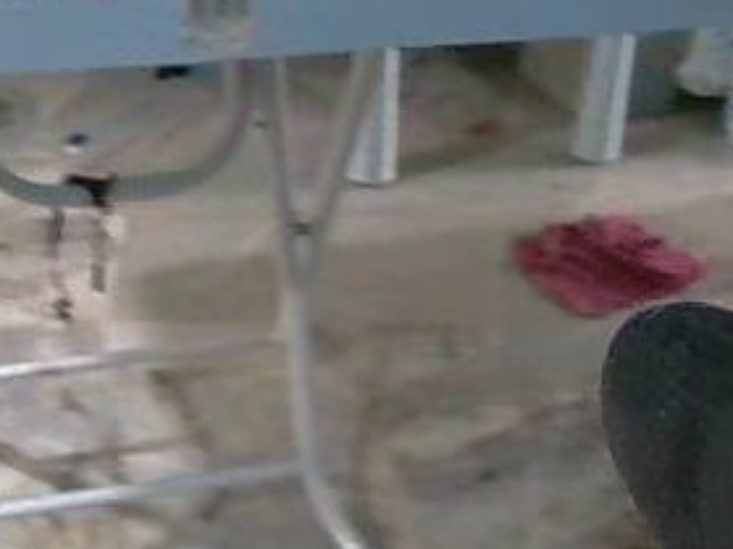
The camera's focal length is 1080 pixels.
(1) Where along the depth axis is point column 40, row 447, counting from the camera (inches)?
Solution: 46.5in.
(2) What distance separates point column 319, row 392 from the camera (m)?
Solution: 1.315m.
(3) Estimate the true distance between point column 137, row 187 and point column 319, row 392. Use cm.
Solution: 47.2cm.
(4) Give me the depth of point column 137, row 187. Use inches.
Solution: 36.3in.
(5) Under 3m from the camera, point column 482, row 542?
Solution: Yep.
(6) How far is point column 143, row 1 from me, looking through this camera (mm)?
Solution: 462mm.
